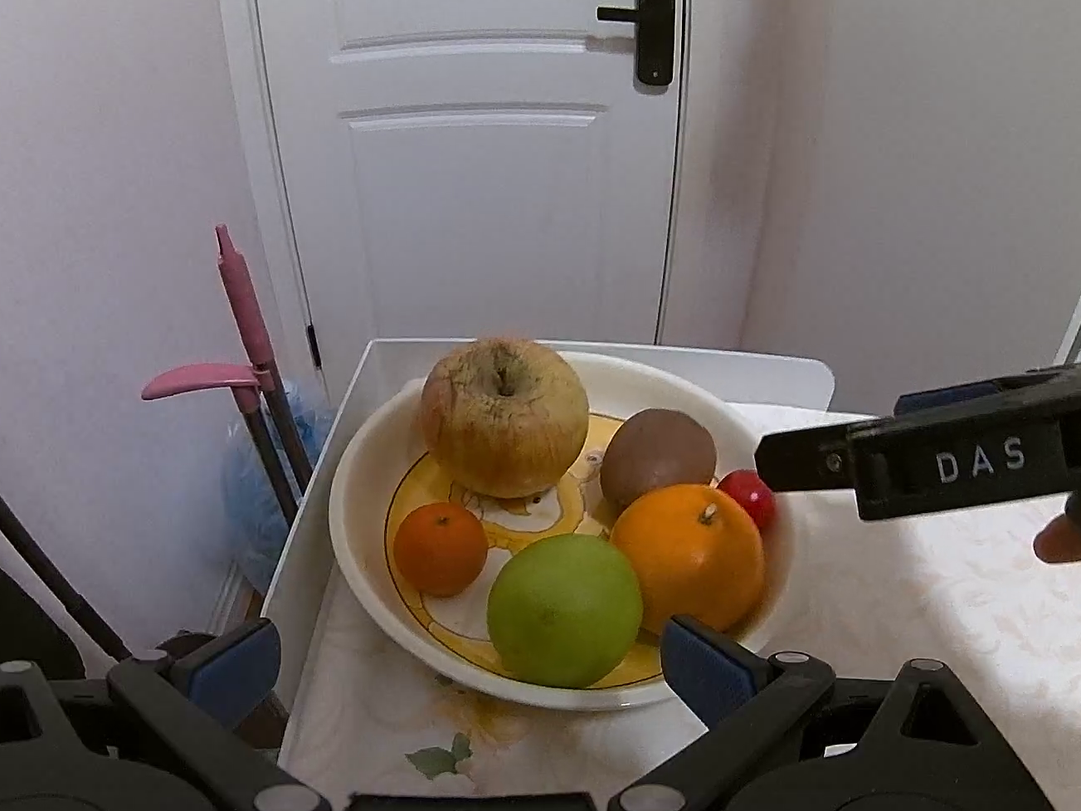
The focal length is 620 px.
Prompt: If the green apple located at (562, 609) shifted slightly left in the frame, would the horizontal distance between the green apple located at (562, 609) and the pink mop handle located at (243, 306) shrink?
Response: Yes

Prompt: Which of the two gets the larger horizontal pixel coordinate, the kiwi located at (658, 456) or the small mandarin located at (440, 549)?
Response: The kiwi

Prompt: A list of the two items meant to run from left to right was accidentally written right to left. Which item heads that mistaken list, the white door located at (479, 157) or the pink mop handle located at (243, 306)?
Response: The white door

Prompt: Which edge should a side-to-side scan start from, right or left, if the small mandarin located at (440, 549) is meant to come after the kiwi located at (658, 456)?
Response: Right

